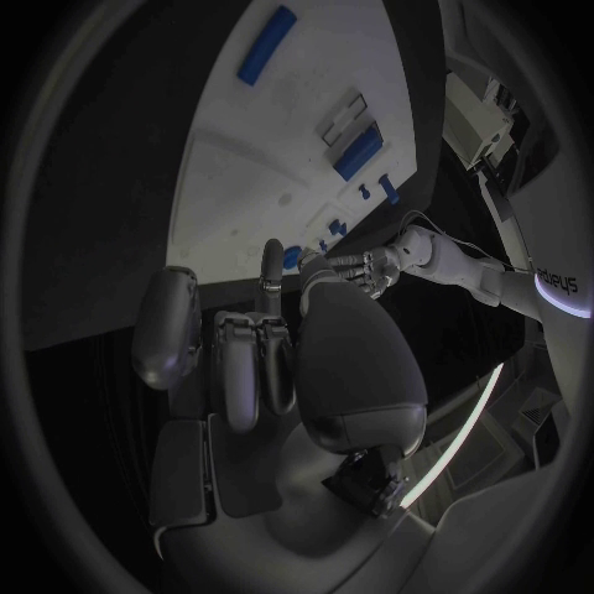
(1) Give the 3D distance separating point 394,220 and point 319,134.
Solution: Roughly 0.461 m in a straight line.
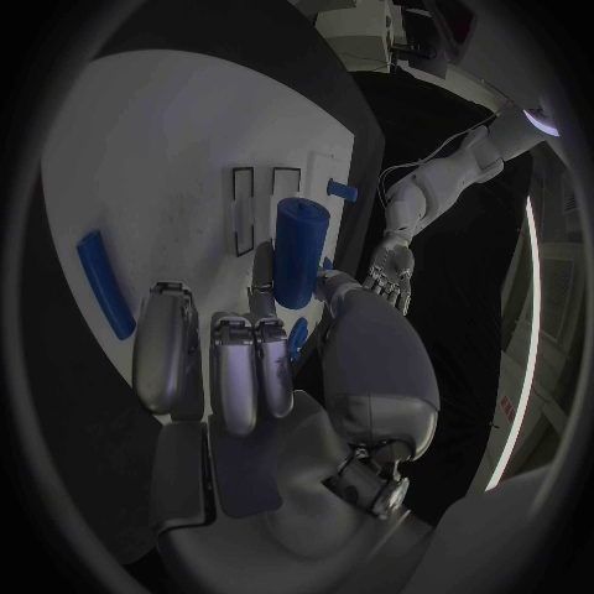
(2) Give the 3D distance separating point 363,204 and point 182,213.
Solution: Roughly 0.497 m in a straight line.
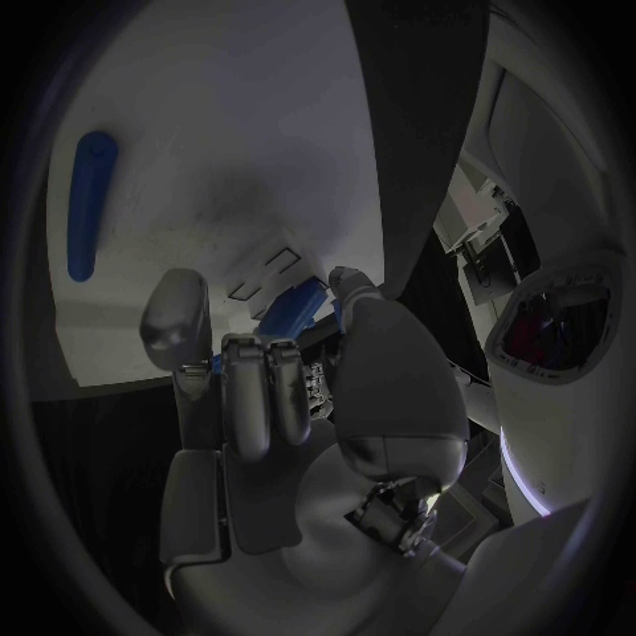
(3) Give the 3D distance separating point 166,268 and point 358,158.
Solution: Roughly 0.123 m in a straight line.
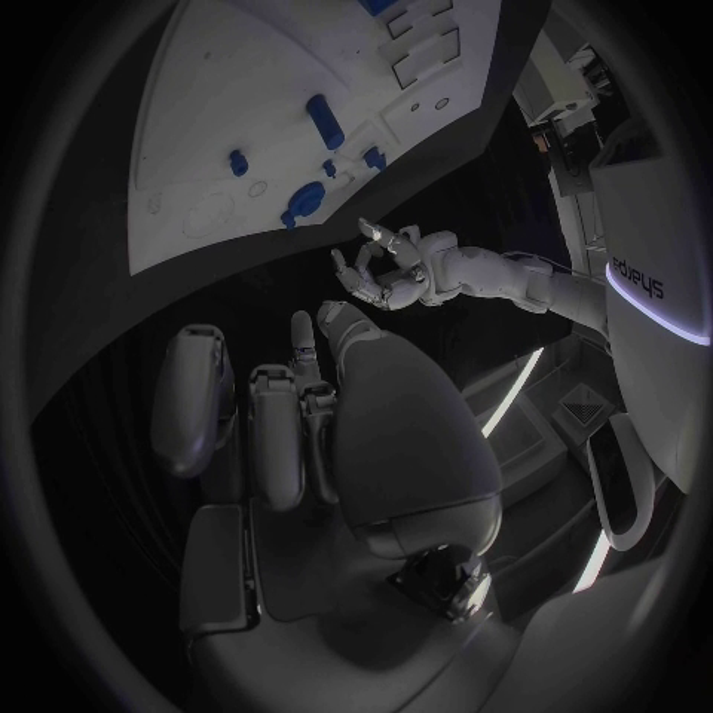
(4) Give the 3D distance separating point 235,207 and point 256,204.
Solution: Roughly 0.031 m in a straight line.
